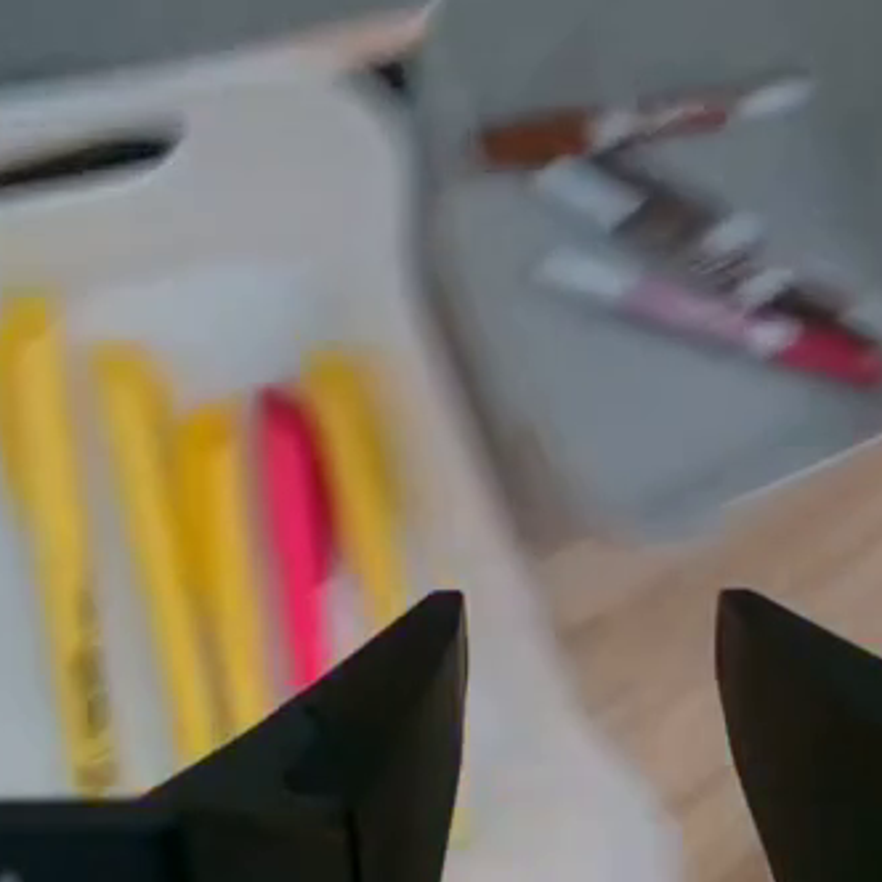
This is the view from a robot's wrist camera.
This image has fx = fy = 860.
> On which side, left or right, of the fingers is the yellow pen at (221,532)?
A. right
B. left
B
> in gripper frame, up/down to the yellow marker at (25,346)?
1.7 cm up
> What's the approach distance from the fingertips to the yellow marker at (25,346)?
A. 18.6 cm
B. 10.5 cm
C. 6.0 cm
B
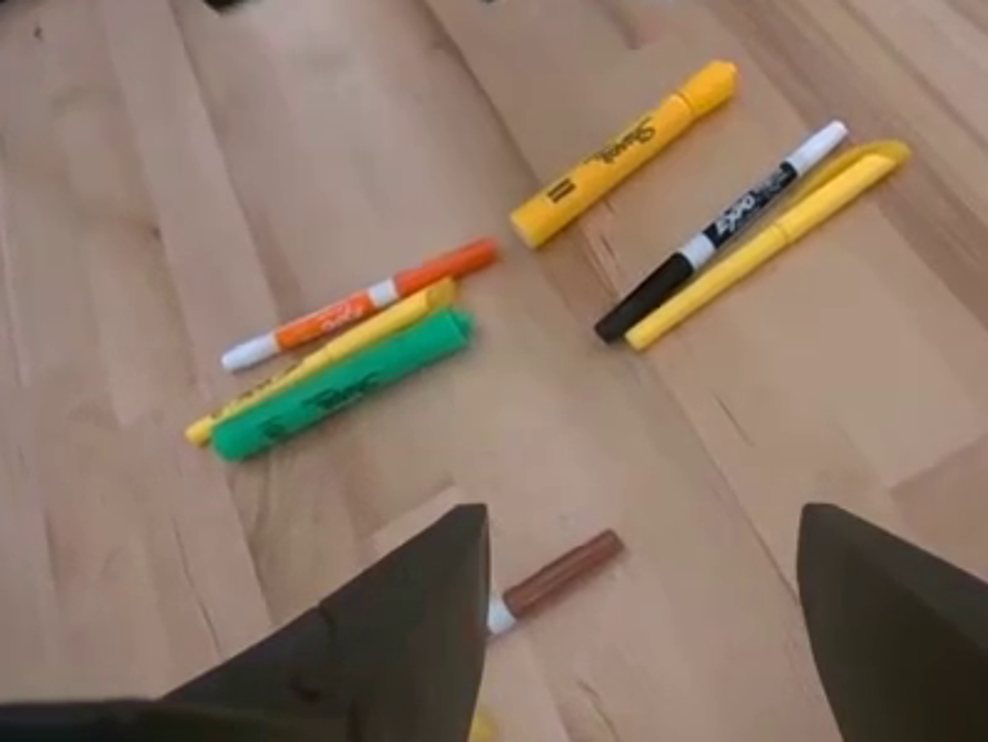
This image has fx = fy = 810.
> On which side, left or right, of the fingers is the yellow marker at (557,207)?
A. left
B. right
A
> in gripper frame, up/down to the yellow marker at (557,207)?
1.2 cm up
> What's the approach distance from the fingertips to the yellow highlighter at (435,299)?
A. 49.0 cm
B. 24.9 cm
B
